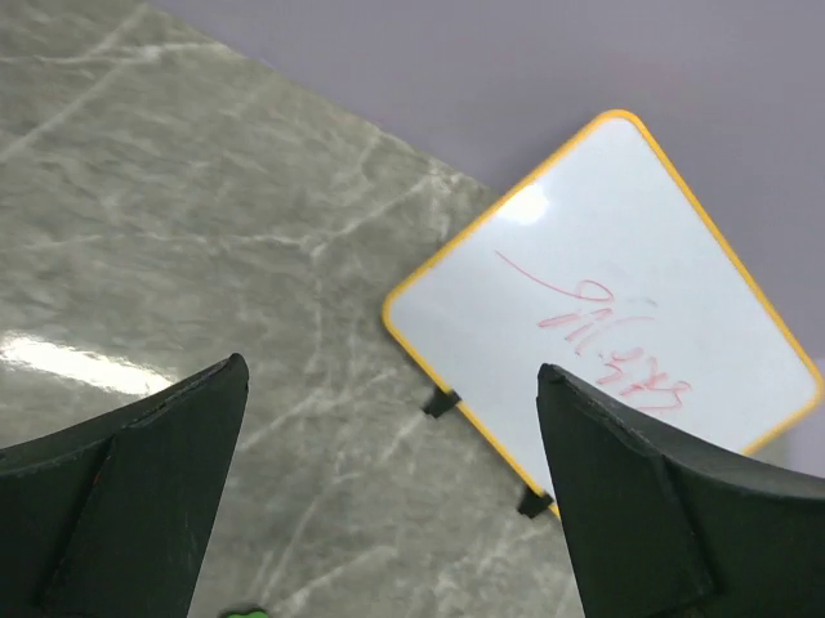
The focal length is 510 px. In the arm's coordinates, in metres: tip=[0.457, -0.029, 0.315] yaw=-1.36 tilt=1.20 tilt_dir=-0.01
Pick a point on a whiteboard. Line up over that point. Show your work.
Whiteboard: pixel (605, 304)
Spot straight below the gripper: (220, 416)
Offset right in the image ≈ 0.299 m
Offset up in the image ≈ 0.107 m
Image right, in the arm's axes = (cos(yaw), sin(yaw)) = (cos(-1.36), sin(-1.36)) = (0.209, -0.978)
Image up, in the arm's axes = (-sin(yaw), cos(yaw)) = (0.978, 0.209)
Move = offset right * image right + offset up * image up = 0.299 * (0.209, -0.978) + 0.107 * (0.978, 0.209) = (0.167, -0.270) m
New position = tip + move = (0.457, -0.029) + (0.167, -0.270) = (0.624, -0.299) m
Length of the move = sqrt(0.167^2 + (-0.270)^2) = 0.317 m
Lined up to begin with (within 0.02 m)? 0.317 >= 0.02, so no
